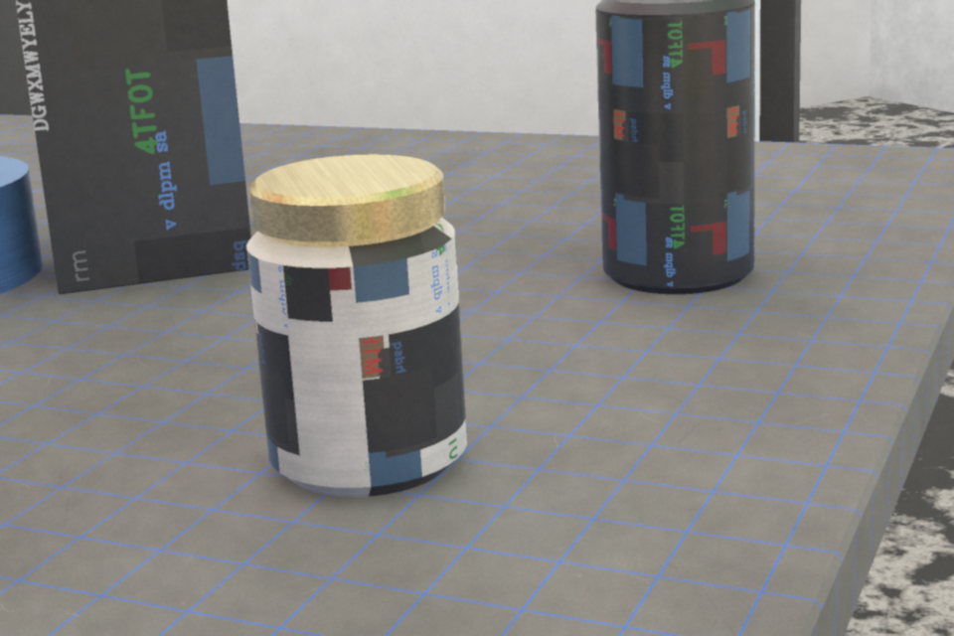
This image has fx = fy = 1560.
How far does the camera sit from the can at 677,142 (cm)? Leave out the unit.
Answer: 63.4
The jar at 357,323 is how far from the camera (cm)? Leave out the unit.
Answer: 45.8
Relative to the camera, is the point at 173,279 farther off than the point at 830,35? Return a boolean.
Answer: false
